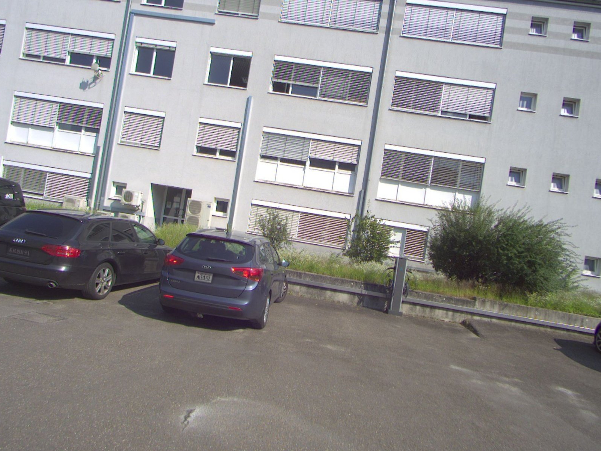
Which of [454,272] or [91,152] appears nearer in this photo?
[454,272]

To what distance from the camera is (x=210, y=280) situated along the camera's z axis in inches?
217

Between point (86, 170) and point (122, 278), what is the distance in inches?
451

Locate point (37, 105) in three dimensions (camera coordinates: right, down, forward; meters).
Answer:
(-11.95, -5.23, 16.49)

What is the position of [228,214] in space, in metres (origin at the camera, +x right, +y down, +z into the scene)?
(-3.12, -0.46, 15.97)

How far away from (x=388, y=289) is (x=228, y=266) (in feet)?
19.9

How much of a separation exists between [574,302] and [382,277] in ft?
18.1

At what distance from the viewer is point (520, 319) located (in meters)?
10.1

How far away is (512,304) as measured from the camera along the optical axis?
10155 millimetres

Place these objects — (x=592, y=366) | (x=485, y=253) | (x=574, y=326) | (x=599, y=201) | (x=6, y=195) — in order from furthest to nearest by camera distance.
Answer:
(x=599, y=201)
(x=485, y=253)
(x=574, y=326)
(x=6, y=195)
(x=592, y=366)

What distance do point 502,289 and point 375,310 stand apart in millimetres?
3967

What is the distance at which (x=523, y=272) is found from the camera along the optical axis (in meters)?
10.6

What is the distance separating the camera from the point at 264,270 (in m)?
5.84

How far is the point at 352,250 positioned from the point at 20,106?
1609 centimetres

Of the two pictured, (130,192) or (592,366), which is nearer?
(592,366)

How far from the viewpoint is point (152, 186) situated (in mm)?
16324

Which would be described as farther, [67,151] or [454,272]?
[67,151]

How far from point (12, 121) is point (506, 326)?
20.9 meters

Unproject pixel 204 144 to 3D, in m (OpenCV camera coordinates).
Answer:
(-4.22, -3.43, 16.22)

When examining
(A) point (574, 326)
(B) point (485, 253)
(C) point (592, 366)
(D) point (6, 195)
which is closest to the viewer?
(C) point (592, 366)

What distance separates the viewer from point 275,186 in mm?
15953

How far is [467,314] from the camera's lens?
10.2 meters

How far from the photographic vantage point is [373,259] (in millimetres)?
13376
